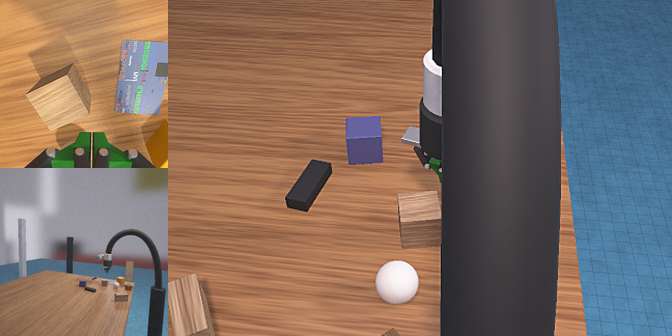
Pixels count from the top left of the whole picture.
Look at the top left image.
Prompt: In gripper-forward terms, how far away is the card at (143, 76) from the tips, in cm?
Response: 8.9 cm

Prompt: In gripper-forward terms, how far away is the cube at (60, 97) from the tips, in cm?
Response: 4.8 cm

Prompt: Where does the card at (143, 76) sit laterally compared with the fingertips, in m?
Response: 0.056 m to the right

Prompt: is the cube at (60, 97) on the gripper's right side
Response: No

